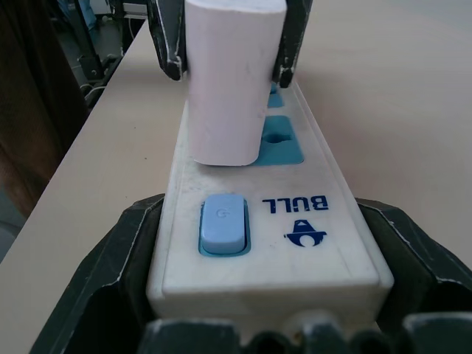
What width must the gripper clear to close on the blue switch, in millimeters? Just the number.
12
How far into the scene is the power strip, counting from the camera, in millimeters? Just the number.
71
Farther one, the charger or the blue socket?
blue socket
